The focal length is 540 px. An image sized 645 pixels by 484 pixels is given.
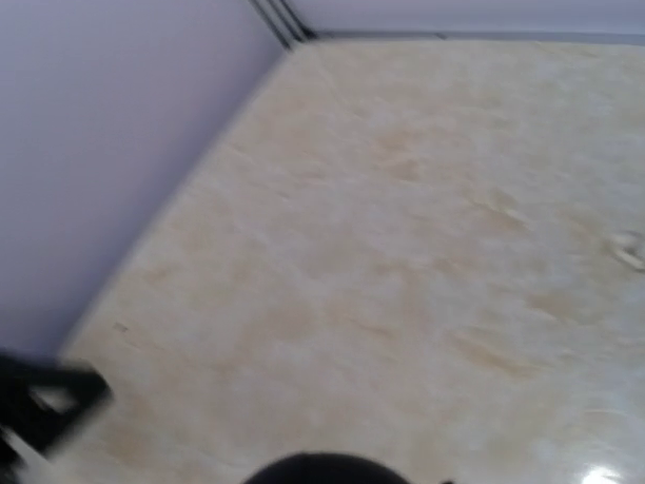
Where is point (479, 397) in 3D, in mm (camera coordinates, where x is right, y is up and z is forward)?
(105, -104, 346)

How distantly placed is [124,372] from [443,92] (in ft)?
1.50

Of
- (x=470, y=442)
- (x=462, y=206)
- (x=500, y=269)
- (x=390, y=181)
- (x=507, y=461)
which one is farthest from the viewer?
(x=390, y=181)

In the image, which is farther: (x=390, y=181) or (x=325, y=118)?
(x=325, y=118)

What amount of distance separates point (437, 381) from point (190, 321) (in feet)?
0.94

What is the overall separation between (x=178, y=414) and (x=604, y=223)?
0.40 m

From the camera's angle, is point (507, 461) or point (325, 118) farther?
point (325, 118)

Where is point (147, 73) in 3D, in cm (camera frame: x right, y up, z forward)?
(-24.2, 23.3, 70.3)

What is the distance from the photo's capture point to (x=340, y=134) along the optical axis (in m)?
0.60

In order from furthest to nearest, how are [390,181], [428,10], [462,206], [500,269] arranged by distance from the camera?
[428,10] → [390,181] → [462,206] → [500,269]

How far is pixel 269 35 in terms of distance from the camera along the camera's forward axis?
82.4cm

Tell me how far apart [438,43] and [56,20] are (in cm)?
47.1

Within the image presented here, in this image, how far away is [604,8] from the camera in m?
0.47

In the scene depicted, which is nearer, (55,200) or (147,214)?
(55,200)

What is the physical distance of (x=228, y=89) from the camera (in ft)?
2.62

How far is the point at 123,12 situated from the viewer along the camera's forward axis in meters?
0.66

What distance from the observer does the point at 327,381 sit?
41.9cm

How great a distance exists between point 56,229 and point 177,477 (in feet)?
1.28

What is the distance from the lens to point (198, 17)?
734 millimetres

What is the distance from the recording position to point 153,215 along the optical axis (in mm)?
763

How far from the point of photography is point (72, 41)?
622mm

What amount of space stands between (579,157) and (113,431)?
510 millimetres

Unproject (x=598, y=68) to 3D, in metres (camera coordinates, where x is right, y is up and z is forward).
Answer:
(0.254, 0.160, 0.451)
